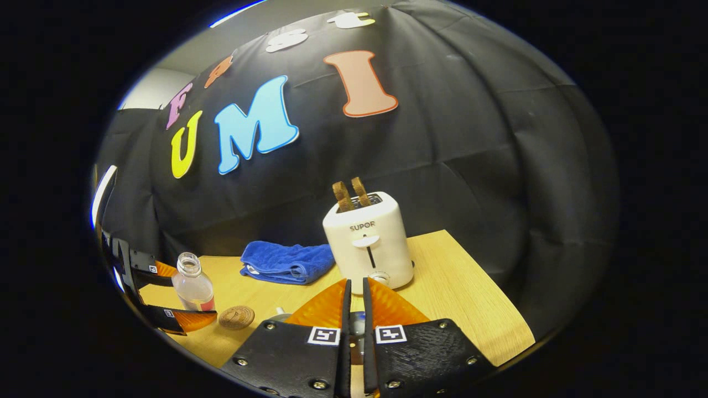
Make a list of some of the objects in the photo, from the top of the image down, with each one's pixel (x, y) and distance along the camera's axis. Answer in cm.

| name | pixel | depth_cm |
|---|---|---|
| orange letter I | [366, 97] | 42.2 |
| blue letter M | [267, 113] | 43.3 |
| white toaster | [370, 241] | 23.1 |
| blue towel | [265, 261] | 45.2 |

